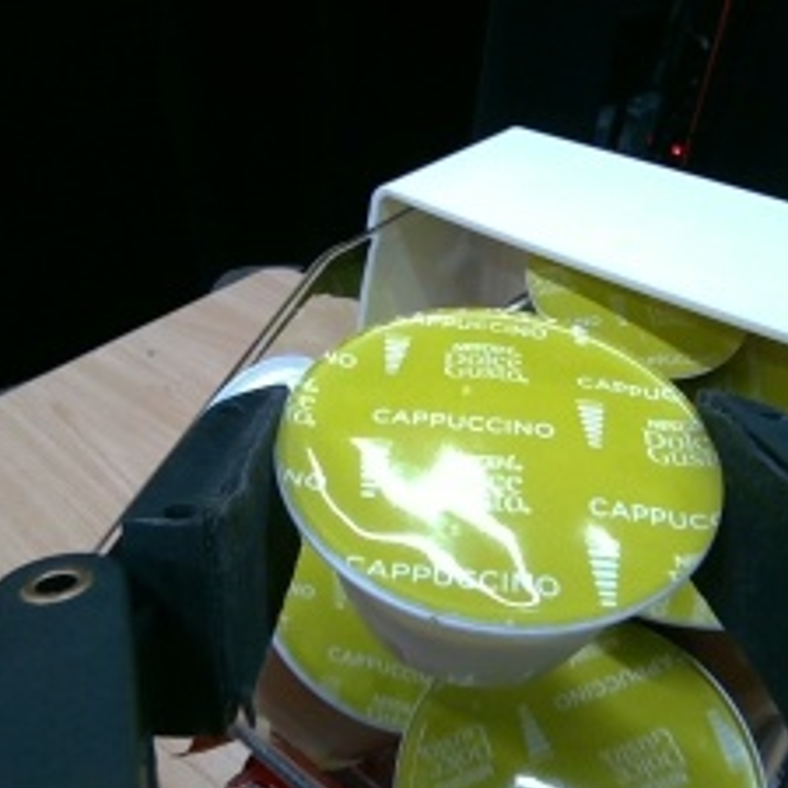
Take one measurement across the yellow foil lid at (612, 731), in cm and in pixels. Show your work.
Physical span ≈ 5.1 cm
Edge pixels: (408, 731), (747, 731)
Span in pixels = 747 − 408 = 339 px
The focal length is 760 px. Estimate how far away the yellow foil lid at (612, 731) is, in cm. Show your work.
Distance = focal length × physical span ÷ span in pixels = 760 × 5.1 ÷ 339 = 11.4 cm
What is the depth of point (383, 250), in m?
0.19
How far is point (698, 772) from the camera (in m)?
0.11
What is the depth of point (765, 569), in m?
0.08
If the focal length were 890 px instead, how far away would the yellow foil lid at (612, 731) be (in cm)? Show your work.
Distance = focal length × physical span ÷ span in pixels = 890 × 5.1 ÷ 339 = 13.4 cm
